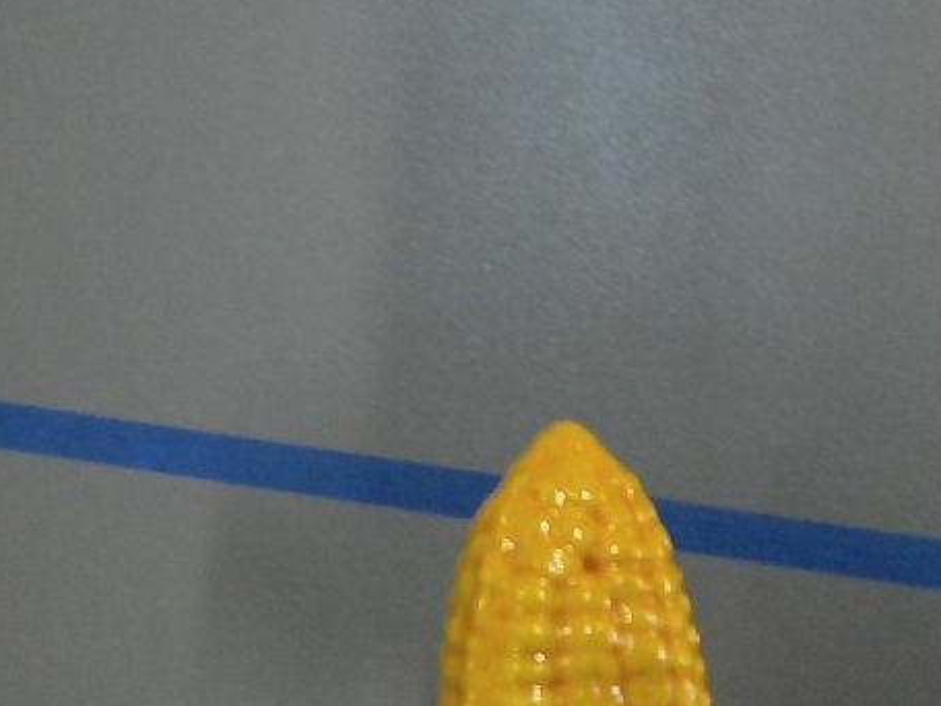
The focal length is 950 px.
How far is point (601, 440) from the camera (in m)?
0.201
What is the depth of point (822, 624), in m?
0.191
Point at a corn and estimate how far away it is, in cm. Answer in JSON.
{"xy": [576, 702], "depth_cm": 12.9}
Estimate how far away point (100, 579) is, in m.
0.198
